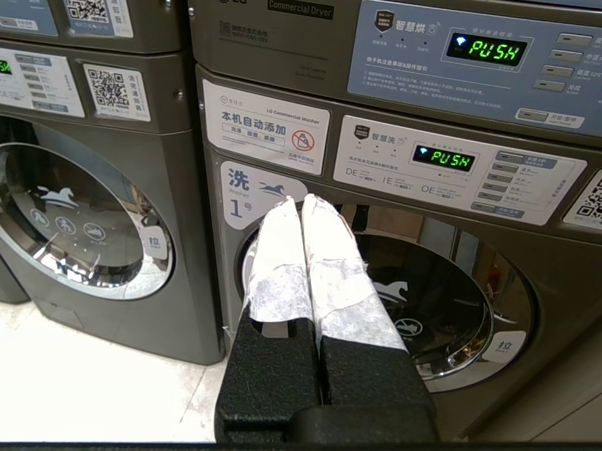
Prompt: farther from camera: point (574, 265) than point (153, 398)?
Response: no

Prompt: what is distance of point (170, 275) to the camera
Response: 94.2 cm

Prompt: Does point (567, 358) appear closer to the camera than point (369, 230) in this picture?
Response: no

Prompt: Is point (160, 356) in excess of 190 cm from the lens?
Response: no

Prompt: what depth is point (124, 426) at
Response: 114.1 cm

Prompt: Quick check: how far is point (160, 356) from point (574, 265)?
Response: 113.3 cm

